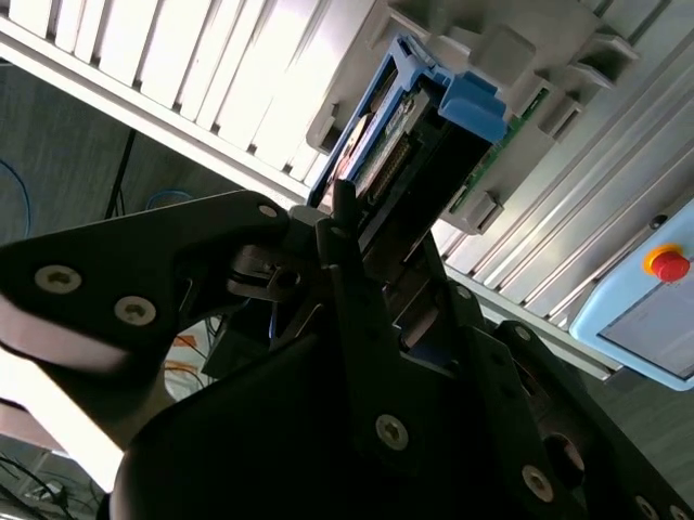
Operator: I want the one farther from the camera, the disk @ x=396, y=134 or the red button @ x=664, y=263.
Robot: red button
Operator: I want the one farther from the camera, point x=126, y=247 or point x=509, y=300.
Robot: point x=509, y=300
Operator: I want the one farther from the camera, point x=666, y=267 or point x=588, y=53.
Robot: point x=666, y=267
